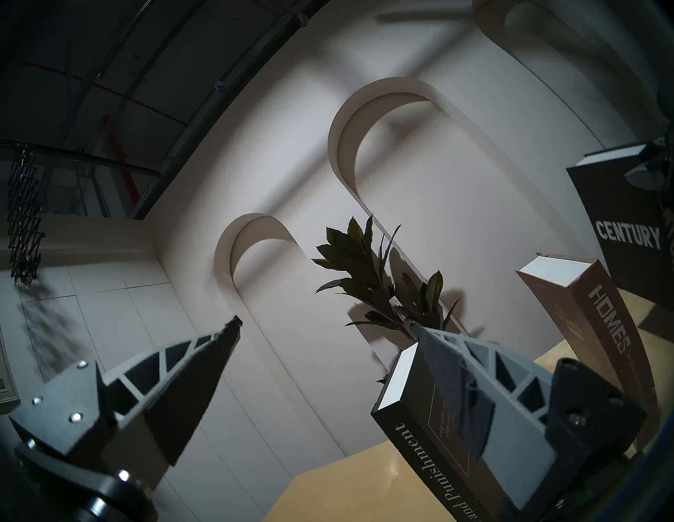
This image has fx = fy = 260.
Question: i need the depth for the spot at pixel x=444, y=107
(in feet) Tell me briefly.
Answer: 4.9 feet, roughly.

Question: Tell me if the spot at pixel x=197, y=318 is nearer to the camera than 11 feet. Write 1 for yes and 0 for no.
Answer: 1

Question: Compared with the spot at pixel x=487, y=48, is the spot at pixel x=226, y=180 closer to the camera? Write 1 for yes and 0 for no.
Answer: 0

Question: Checking: how far is the spot at pixel x=197, y=318 from the spot at pixel x=407, y=411? (in feet) Answer in a sentence.
Answer: I get 7.4 feet.

Question: How far apart are the spot at pixel x=211, y=257 and the spot at pixel x=487, y=48 in real space, point to point? (in feet) Answer in a sentence.
Answer: It comes to 7.9 feet.

Question: Straight-line distance, the spot at pixel x=226, y=180 to the spot at pixel x=524, y=228? (in feet) Answer in a sentence.
Answer: They're about 6.9 feet apart.

Question: distance from camera to the spot at pixel x=524, y=228? (in feet) Tell me briefly.
Answer: 4.6 feet, roughly.

Question: Which is at a greater distance from the camera, the spot at pixel x=211, y=257 or the spot at pixel x=407, y=411? Answer in a sentence.
Answer: I'd go with the spot at pixel x=211, y=257.

